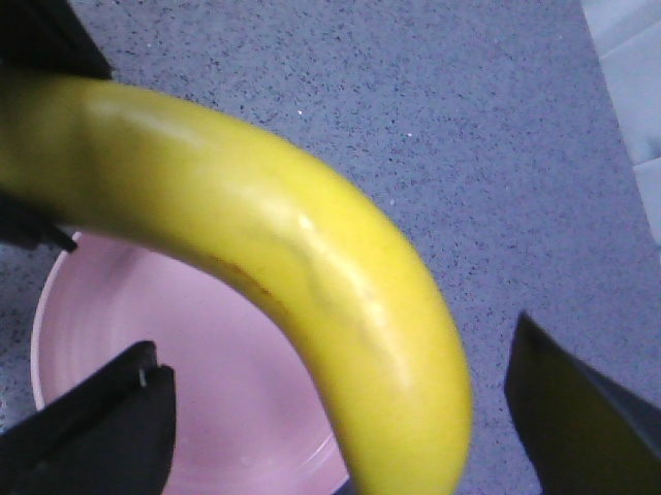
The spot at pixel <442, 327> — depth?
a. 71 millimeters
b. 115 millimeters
b.
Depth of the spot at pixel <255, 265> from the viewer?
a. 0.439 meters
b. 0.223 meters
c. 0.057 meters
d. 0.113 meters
d.
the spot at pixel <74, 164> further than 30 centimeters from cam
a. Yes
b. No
b.
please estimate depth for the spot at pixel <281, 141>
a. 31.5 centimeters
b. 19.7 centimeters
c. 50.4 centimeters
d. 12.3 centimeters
d.
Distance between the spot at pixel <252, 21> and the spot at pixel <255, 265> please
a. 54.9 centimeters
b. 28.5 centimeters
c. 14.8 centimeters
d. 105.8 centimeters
b.
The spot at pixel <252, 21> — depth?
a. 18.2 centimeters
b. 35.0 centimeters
b.
